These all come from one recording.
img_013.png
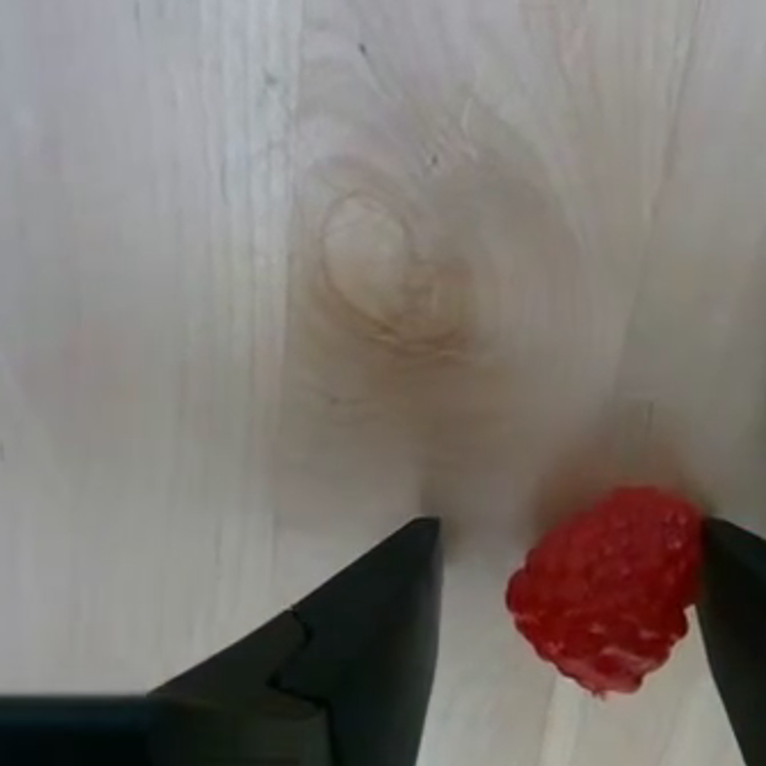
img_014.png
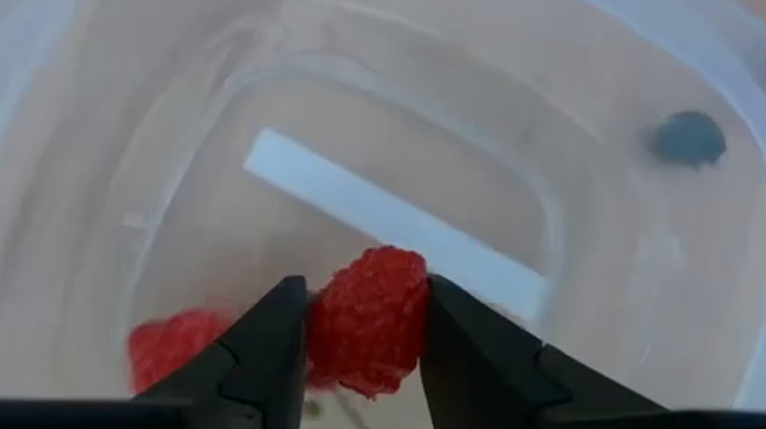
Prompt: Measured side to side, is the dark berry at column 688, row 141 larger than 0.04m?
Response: No.

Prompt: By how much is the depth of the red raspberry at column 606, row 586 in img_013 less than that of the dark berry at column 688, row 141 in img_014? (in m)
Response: 0.040m.

